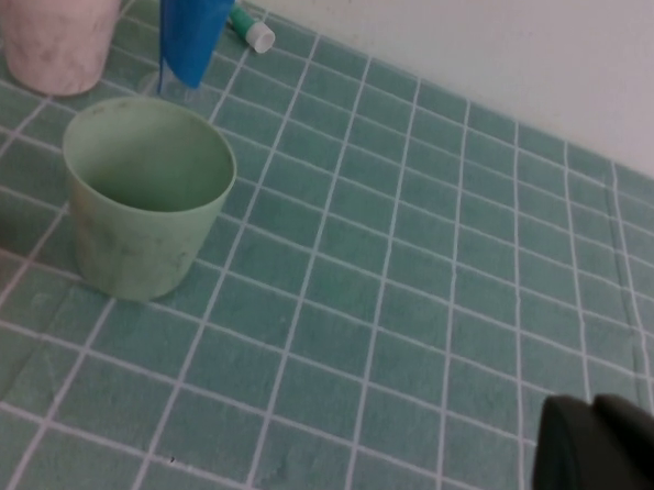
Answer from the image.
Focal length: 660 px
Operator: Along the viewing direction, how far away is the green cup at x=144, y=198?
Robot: It's about 14.6 inches away.
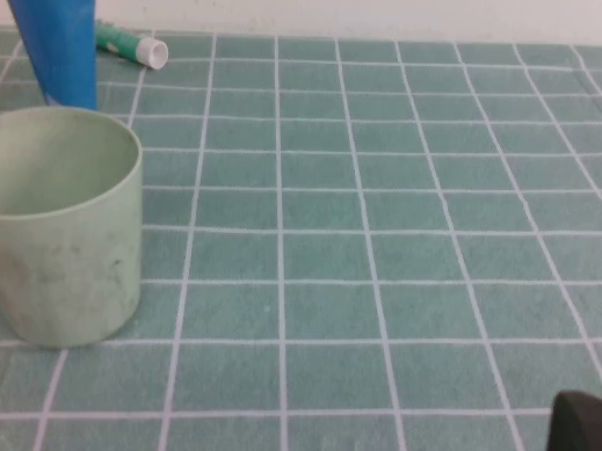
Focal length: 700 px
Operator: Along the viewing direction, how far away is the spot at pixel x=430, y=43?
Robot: It's about 23.4 inches away.
